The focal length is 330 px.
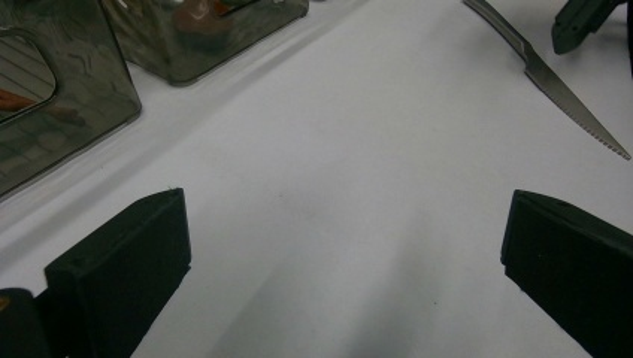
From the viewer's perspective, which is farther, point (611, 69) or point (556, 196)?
point (611, 69)

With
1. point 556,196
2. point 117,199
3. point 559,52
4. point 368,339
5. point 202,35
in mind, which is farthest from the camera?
point 559,52

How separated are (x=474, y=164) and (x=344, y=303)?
0.11 meters

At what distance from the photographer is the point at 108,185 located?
15.1 cm

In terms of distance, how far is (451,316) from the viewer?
12.6 cm

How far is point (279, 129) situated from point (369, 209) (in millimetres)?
70

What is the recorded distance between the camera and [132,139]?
0.561ft

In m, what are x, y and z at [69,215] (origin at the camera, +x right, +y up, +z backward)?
(-0.108, -0.016, -0.140)

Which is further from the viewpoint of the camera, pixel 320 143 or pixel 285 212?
pixel 320 143

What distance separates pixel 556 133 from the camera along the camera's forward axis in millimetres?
206

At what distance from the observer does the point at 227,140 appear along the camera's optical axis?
0.578 ft

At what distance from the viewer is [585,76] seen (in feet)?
0.84

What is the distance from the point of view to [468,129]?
0.20 meters

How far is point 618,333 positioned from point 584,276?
11mm

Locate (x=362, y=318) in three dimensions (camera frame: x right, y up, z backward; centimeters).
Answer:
(1.7, -5.3, -12.3)

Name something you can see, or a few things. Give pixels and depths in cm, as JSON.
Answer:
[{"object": "knife", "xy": [557, 84], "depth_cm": 23.9}]

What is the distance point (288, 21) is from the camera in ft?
0.86

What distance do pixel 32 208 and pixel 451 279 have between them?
0.604 feet
